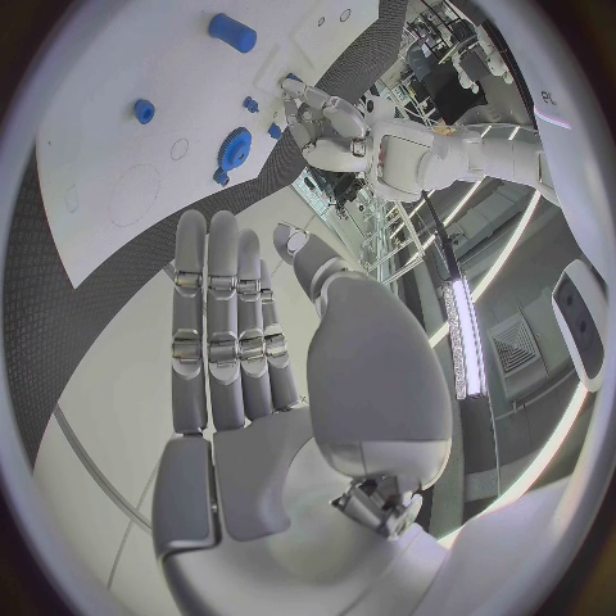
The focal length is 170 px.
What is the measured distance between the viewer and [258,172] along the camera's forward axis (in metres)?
0.375

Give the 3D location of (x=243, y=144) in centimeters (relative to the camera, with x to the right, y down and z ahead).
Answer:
(-9.0, -20.1, 21.2)

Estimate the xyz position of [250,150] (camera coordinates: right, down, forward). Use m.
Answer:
(-0.097, -0.241, 0.272)

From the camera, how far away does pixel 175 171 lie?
0.502 ft

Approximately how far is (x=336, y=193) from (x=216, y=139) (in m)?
2.023

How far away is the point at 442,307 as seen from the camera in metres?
2.142

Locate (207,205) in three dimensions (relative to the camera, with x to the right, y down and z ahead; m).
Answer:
(-0.189, -0.163, 0.294)

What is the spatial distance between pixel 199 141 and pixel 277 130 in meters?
0.167

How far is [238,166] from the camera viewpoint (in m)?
0.239

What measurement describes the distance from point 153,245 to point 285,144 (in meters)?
0.361

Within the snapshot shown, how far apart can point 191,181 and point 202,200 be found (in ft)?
0.239

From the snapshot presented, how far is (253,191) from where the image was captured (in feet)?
1.483

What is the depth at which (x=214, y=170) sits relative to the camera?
22.5cm

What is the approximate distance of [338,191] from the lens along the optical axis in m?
1.879

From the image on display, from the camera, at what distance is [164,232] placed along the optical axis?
0.220 metres

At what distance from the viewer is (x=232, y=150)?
20.8 cm
